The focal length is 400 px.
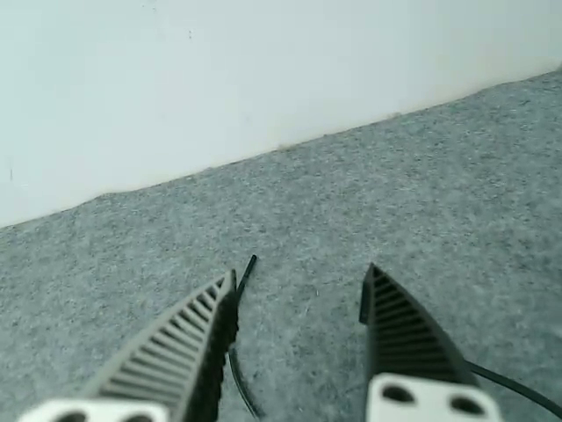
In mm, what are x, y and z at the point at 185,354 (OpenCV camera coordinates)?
(-21, 31, 87)

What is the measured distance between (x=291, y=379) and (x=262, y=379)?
0.018 metres

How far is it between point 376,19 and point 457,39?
0.090m

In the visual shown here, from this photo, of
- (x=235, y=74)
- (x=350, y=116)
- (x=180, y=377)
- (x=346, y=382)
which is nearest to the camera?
(x=180, y=377)

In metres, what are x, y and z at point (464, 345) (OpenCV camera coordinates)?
(0.107, 0.078, 0.231)

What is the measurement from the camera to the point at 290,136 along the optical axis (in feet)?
1.324

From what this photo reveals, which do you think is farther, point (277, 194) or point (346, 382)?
point (277, 194)

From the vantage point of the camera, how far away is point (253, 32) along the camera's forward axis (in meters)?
0.334

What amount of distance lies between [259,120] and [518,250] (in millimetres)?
244

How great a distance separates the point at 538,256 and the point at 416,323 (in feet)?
0.708

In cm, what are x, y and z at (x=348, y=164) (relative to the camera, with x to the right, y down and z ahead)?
(6.4, -4.4, 36.9)

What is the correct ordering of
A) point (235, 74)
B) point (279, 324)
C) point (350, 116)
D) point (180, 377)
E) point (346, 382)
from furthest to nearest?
1. point (350, 116)
2. point (235, 74)
3. point (279, 324)
4. point (346, 382)
5. point (180, 377)

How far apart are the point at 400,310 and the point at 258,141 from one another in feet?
1.037

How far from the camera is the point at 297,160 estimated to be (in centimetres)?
39.0

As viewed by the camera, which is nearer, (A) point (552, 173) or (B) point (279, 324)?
(B) point (279, 324)

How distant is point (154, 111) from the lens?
0.357 m

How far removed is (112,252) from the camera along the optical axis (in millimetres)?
340

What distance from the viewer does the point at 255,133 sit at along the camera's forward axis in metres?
0.393

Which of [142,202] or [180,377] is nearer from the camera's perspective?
[180,377]

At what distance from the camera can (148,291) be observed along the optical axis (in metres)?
0.302

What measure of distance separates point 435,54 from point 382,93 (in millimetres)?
59

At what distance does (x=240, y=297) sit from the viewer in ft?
0.922

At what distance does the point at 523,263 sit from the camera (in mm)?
262
